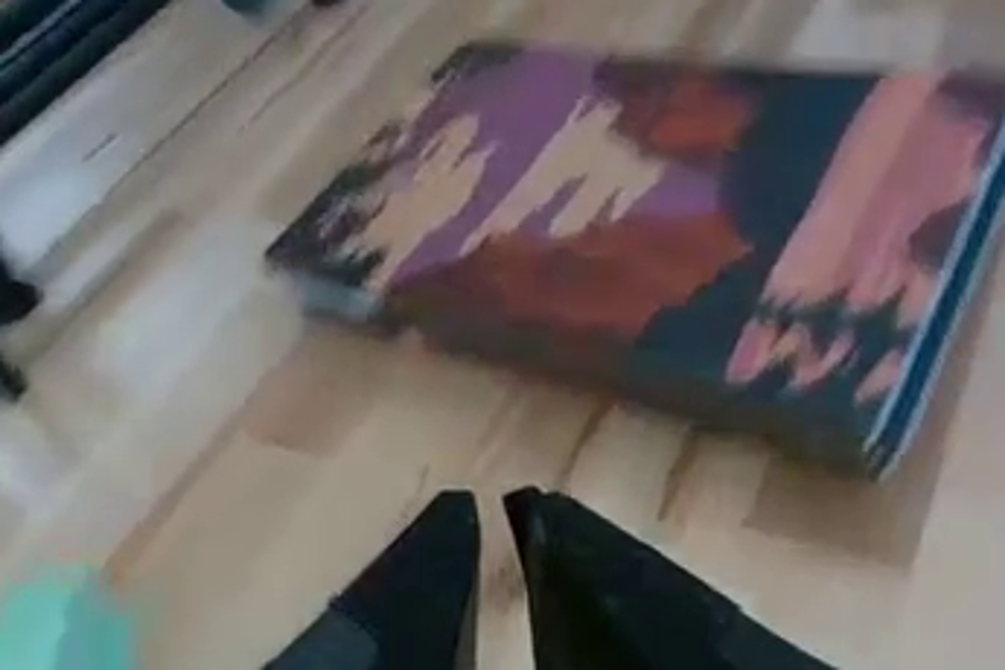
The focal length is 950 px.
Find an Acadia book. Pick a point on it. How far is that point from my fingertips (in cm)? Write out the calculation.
Where the fingertips would meet: at (480, 543), depth ≈ 11.0 cm
Acadia book: at (691, 234), depth ≈ 30.4 cm
Ahead = object depth - fingertip depth = 30.4 - 11.0 = 19.4 cm
Right of the fingertips ≈ 8.6 cm
Down from the fingertips ≈ -6.5 cm
Straight-line distance = √(ahead² + right² + down²) = √(19.4² + 8.6² + (-6.5)²) = 22.2 cm
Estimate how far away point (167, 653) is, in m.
0.292
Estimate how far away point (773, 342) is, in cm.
26.7
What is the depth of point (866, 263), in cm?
27.5
